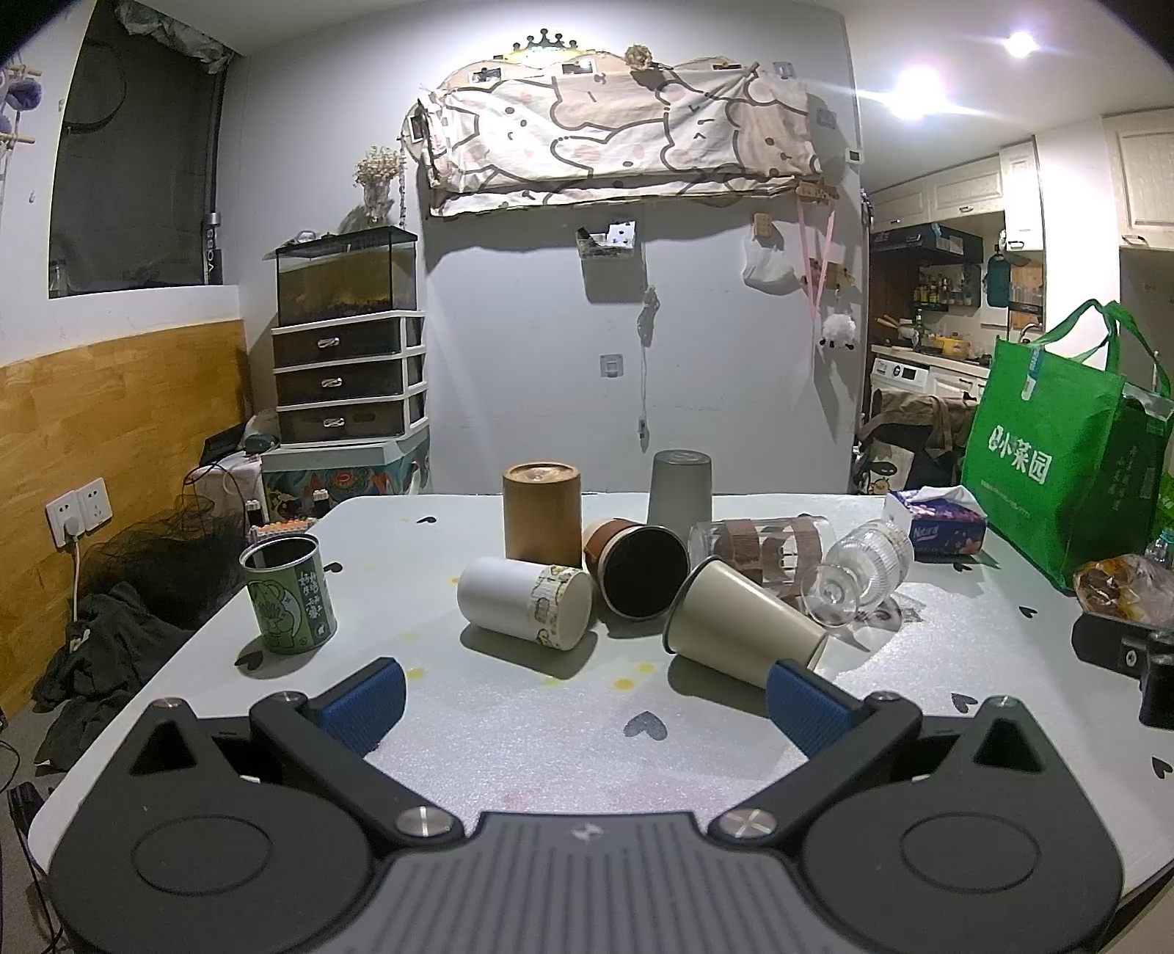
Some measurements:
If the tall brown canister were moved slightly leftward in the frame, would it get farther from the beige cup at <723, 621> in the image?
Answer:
yes
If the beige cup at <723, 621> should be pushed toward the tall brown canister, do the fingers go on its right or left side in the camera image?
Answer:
right
